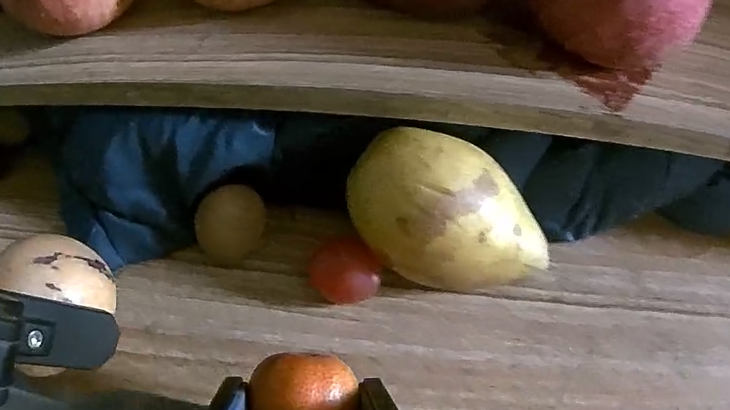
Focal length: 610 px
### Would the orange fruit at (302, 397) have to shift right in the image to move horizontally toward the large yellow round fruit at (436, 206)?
Yes

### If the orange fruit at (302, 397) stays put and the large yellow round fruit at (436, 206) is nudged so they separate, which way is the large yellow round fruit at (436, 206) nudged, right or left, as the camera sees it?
Right

